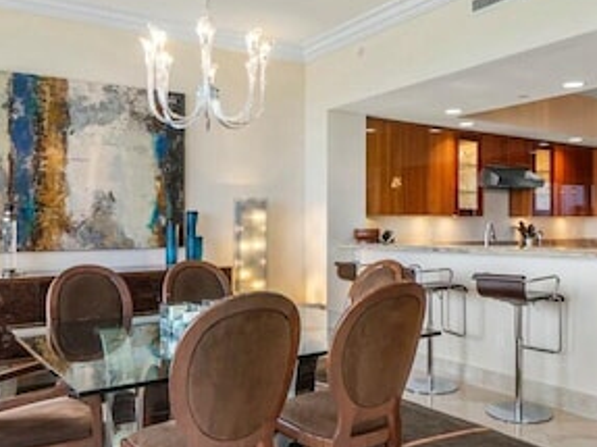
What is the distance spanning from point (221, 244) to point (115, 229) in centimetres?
98

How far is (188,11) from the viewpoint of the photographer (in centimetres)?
503

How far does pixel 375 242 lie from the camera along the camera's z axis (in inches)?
232

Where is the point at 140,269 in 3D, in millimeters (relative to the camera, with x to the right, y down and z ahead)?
(-1267, 385, 4886)

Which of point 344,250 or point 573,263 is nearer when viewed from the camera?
point 573,263

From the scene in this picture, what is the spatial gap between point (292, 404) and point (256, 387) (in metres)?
0.72

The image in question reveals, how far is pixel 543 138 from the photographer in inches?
295

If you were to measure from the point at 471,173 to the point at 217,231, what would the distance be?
320 cm

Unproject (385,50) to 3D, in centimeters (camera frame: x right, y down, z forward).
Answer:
(77, -147, 499)

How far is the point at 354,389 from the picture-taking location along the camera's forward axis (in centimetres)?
229

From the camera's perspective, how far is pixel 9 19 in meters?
4.77

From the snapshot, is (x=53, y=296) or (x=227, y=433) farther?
(x=53, y=296)

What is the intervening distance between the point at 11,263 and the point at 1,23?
183cm

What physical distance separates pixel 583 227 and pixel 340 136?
466 cm

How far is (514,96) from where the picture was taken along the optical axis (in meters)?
5.11

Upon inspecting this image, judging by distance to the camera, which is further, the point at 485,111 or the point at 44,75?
the point at 485,111

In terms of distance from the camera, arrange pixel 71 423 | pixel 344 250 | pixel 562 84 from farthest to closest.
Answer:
pixel 344 250 > pixel 562 84 > pixel 71 423

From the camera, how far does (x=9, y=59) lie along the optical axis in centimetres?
476

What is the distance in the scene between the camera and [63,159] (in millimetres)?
4871

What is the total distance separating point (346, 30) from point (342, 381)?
3.88 metres

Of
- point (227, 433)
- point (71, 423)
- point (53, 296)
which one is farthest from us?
point (53, 296)

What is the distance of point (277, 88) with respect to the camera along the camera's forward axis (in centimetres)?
591

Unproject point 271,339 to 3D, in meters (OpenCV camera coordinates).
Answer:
(-0.08, 0.40, 2.00)
